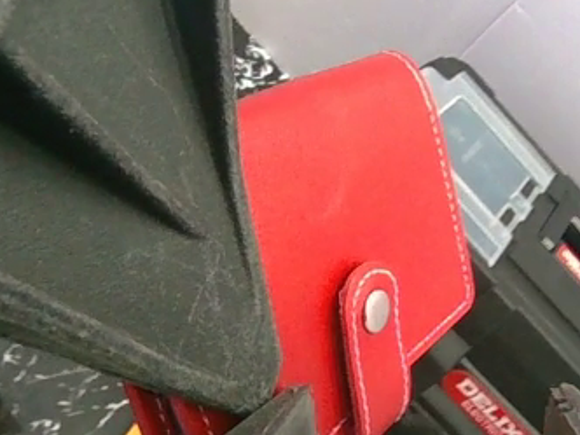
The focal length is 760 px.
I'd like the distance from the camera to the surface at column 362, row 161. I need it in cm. 16.9cm
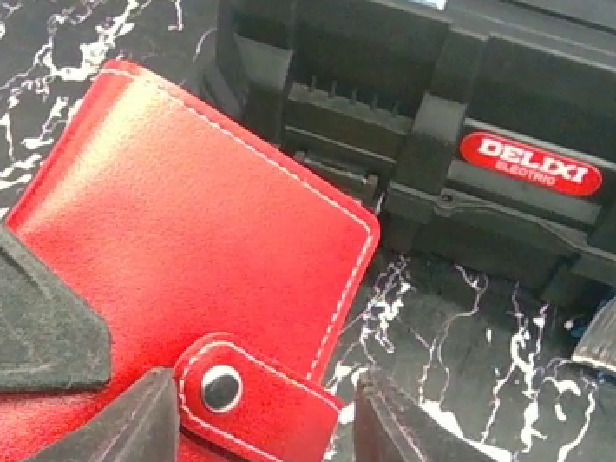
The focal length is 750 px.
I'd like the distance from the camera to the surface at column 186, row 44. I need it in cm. 66.4cm
